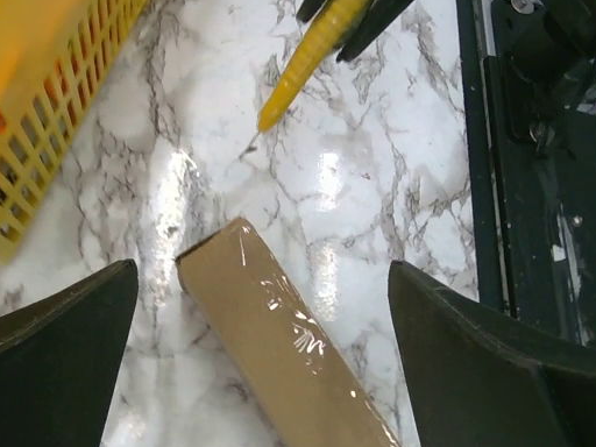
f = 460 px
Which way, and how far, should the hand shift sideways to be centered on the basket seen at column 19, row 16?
12.3 centimetres left.
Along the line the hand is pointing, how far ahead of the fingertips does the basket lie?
~13.7 centimetres.
